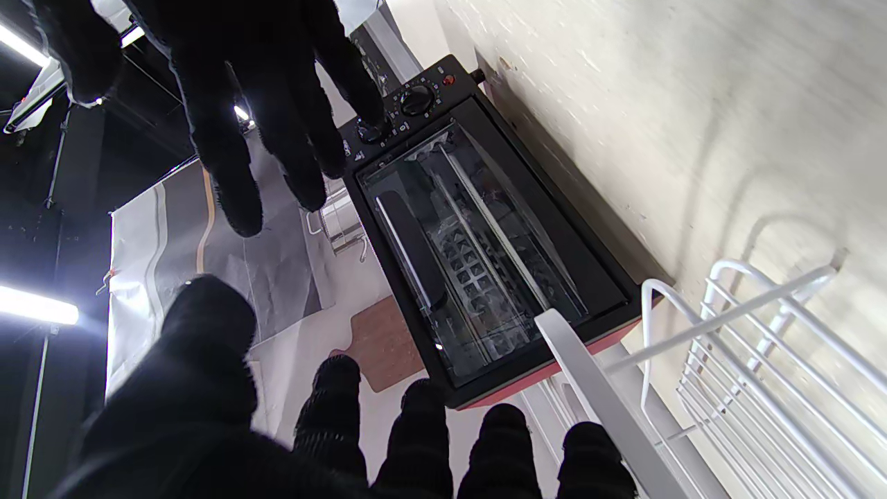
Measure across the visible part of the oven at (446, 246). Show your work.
True span: about 16.8 cm
Opposite edges: (389, 282), (551, 182)
Apparent span = sqrt((551 - 389)^2 + (282 - 182)^2) = 190 px
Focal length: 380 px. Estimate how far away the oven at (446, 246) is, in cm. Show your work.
Depth = focal length * true span / apparent span = 380 * 16.8 / 190 = 33.6 cm
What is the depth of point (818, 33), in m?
0.108
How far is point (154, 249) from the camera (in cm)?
112.2
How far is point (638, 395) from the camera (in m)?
0.519
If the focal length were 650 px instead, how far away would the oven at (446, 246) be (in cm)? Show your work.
Depth = focal length * true span / apparent span = 650 * 16.8 / 190 = 57.5 cm
